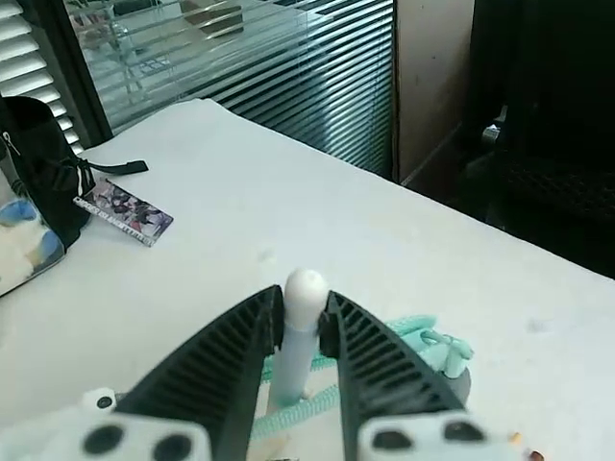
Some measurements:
the spot at <387, 36> z-depth = 109.4 cm
dist the spot at <82, 50> to the spot at <423, 16> = 76.6 cm
distance from the spot at <476, 351> to the spot at <439, 70> = 104.4 cm
lens-to-spot at <476, 351> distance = 39.6 cm
